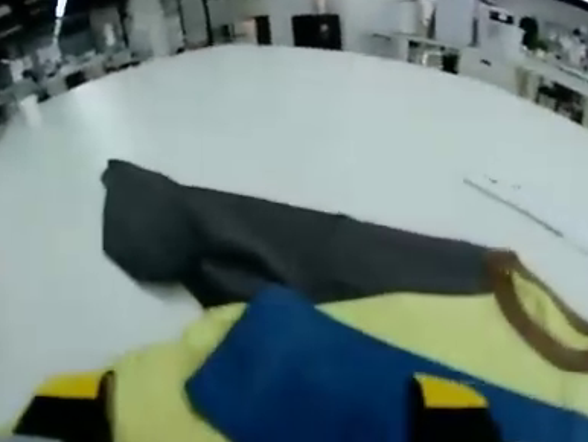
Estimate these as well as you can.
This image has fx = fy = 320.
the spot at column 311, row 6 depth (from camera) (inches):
90.3
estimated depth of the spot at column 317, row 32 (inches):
87.4
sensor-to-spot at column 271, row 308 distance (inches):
7.1
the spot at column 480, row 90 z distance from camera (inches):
26.3
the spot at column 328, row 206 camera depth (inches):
11.0
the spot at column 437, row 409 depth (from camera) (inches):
3.0
